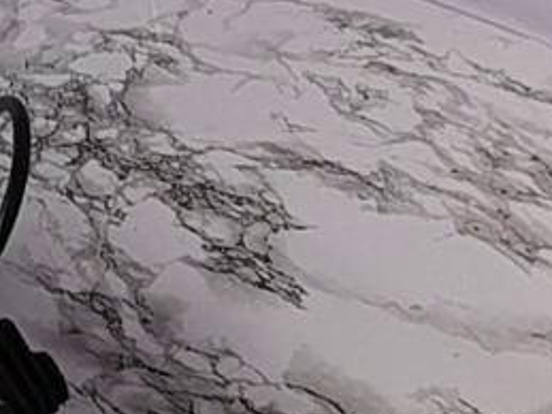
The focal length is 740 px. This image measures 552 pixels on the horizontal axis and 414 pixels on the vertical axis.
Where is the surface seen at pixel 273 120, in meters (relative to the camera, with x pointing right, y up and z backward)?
(-0.001, 0.057, -0.484)

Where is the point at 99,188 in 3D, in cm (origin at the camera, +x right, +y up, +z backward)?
(-10.7, 1.2, -44.0)

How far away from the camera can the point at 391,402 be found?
315mm

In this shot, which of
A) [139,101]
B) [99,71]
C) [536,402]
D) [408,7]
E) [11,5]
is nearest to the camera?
[536,402]

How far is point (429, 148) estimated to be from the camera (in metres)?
0.452

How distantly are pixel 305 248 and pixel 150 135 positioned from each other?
0.148m

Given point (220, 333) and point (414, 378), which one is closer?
point (414, 378)

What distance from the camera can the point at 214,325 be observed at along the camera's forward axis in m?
0.353

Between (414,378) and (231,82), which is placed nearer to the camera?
(414,378)

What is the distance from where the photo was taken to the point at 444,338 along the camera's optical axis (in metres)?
0.341

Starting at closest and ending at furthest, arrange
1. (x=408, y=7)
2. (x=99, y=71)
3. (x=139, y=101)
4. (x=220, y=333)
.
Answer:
(x=220, y=333), (x=139, y=101), (x=99, y=71), (x=408, y=7)

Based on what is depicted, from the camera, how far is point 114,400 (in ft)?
1.055

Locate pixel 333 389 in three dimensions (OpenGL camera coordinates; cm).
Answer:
(2.7, -8.1, -32.2)

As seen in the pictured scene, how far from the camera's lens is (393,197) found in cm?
41.9

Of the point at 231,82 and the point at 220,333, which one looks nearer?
the point at 220,333

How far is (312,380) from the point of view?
1.070 feet

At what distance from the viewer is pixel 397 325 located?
1.144ft

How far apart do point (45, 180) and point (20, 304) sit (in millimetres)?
107

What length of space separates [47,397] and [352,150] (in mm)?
331

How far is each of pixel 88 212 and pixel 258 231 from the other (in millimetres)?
103

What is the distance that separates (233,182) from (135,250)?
0.075 m

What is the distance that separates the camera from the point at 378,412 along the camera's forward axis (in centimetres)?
31.2

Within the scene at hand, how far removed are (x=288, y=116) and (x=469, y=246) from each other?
159mm
